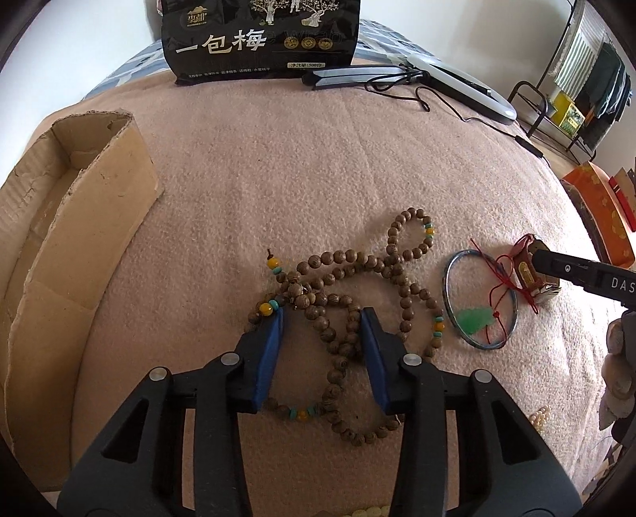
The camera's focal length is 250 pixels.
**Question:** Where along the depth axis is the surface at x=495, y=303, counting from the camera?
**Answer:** About 5 inches.

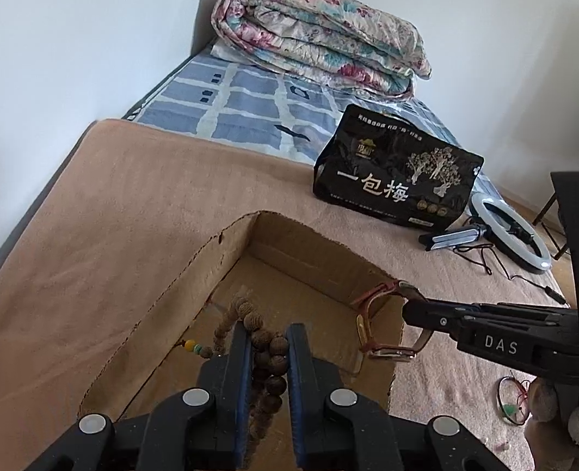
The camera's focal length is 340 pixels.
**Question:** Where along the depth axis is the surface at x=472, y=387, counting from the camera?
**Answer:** About 13 inches.

